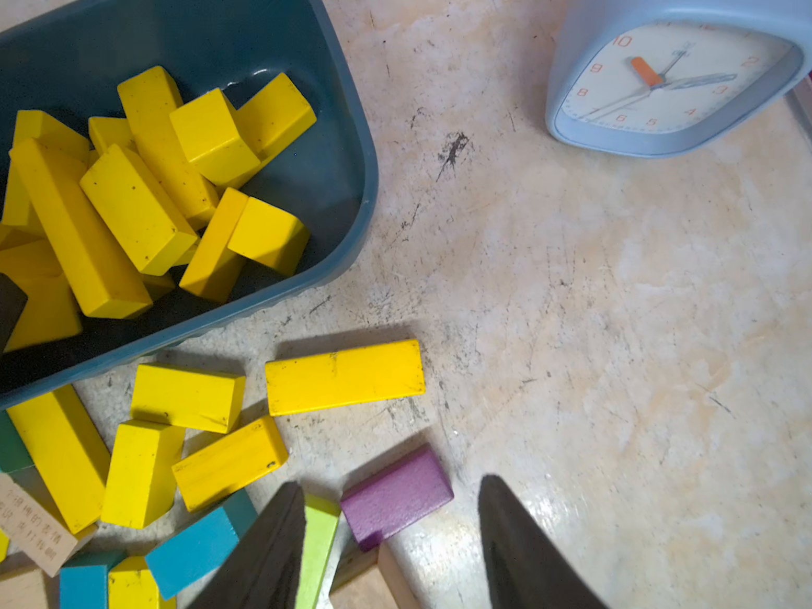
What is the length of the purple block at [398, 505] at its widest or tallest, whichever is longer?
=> About 6.1 centimetres
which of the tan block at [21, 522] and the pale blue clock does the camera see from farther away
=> The tan block
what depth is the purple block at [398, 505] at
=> About 19.4 centimetres
